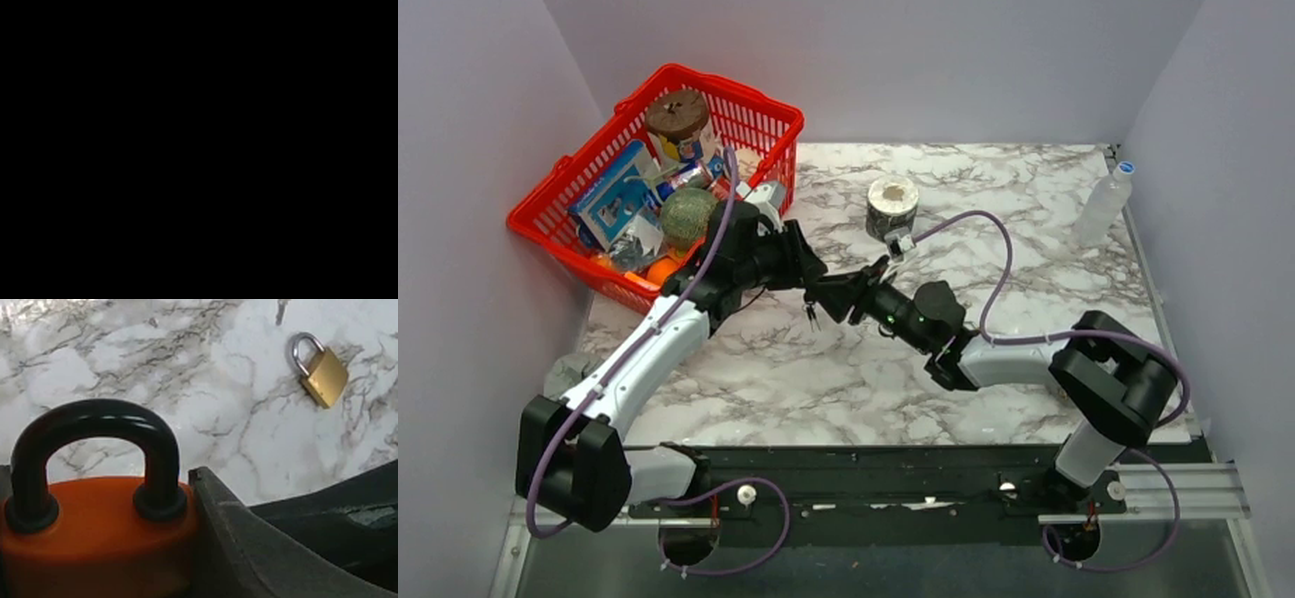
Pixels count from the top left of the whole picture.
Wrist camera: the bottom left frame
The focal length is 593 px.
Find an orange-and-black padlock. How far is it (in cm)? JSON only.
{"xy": [95, 556], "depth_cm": 11.3}
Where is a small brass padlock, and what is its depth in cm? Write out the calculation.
Location: (320, 372)
Endpoints: (290, 339), (340, 395)
Apparent size = sqrt((340 - 290)^2 + (395 - 339)^2) = 75 px
True size: about 5.9 cm
Distance = focal length * true size / apparent size = 593 * 5.9 / 75 = 46.6 cm
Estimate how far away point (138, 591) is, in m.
0.12
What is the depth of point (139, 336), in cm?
37.2
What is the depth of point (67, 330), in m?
0.35
